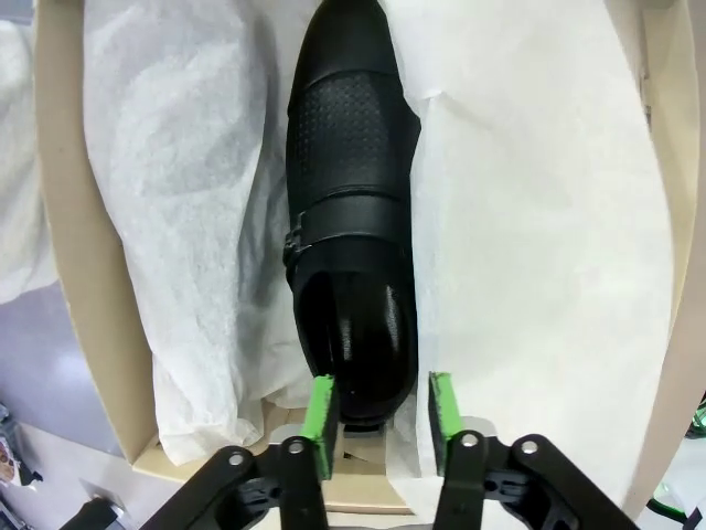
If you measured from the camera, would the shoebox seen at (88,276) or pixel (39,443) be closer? the shoebox seen at (88,276)
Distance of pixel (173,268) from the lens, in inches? about 8.2 in
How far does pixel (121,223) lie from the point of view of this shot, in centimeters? about 21.1 cm
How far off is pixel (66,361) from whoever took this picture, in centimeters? about 167.7 cm
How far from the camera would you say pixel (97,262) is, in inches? about 8.9 in
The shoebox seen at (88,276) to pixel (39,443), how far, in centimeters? about 297.8 cm
